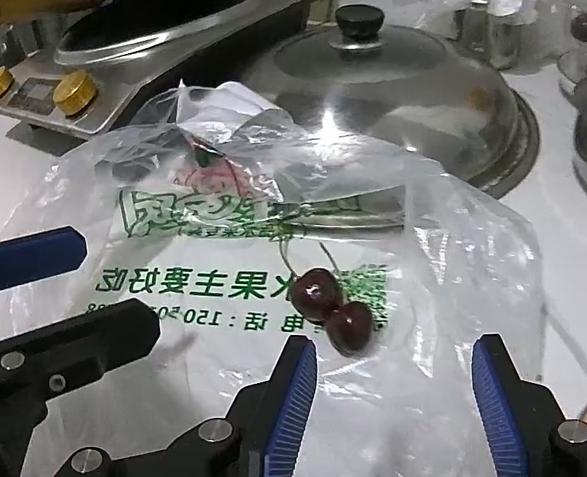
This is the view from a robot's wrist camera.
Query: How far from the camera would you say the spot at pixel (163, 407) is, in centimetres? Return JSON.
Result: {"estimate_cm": 22.3}
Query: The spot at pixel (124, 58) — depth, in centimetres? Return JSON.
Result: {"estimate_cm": 40.5}
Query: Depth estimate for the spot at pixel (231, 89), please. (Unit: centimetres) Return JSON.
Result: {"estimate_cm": 30.5}
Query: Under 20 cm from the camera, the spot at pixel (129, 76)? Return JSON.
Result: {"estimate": false}
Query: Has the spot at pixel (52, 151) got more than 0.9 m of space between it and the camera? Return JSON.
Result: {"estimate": false}
